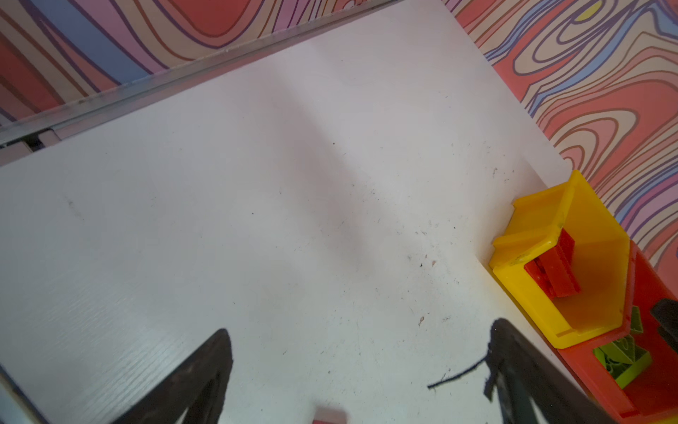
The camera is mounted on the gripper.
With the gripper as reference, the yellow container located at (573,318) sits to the right.
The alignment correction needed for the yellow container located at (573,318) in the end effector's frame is 0.29 metres to the right and 0.16 metres down.
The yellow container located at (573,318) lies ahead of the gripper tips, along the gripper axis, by 0.14 metres.
